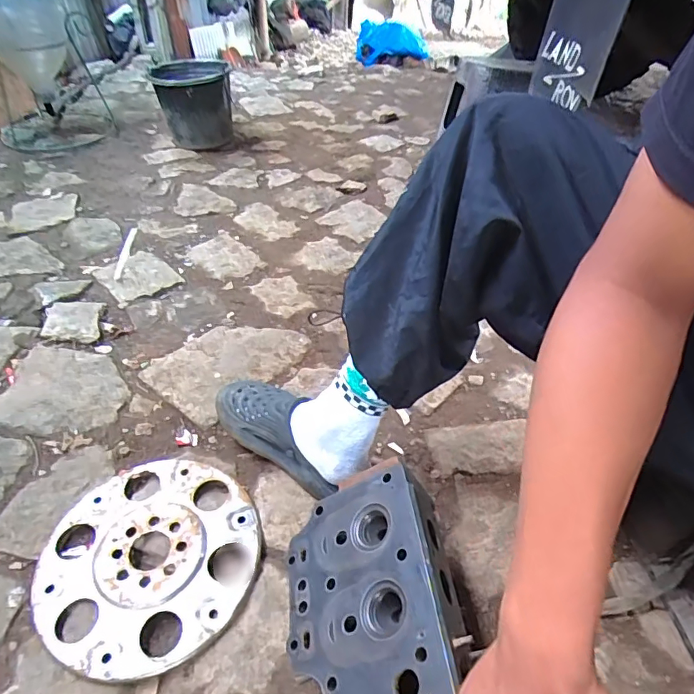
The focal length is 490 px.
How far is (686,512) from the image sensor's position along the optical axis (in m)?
0.55

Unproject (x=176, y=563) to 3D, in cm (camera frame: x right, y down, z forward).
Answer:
(-20.9, 26.5, 59.9)

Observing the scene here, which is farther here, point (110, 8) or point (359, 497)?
point (110, 8)

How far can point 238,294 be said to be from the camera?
3.470ft

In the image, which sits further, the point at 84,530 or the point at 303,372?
the point at 303,372

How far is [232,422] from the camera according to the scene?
0.72 m

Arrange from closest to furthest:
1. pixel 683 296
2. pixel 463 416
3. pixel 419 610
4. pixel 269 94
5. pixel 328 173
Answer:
pixel 683 296 < pixel 419 610 < pixel 463 416 < pixel 328 173 < pixel 269 94

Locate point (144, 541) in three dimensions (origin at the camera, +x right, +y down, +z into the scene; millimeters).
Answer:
(-261, 251, 630)

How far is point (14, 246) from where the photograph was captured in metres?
1.06

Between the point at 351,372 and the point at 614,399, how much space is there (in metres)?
0.34

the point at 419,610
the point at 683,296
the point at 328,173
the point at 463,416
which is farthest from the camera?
the point at 328,173

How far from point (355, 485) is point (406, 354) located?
6.51 inches

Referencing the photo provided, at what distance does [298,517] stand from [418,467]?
205 millimetres

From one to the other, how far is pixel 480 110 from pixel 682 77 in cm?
20.4

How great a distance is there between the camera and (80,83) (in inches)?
70.54

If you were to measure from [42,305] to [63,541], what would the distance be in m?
0.52

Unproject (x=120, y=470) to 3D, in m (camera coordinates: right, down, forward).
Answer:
(-0.328, 0.179, 0.709)

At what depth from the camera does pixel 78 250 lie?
1.10m

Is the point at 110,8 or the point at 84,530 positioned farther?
the point at 110,8

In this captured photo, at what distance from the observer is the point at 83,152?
143.8 centimetres

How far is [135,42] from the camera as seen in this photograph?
7.337 ft

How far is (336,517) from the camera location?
1.836 feet

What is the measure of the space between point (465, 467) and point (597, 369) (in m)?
0.46
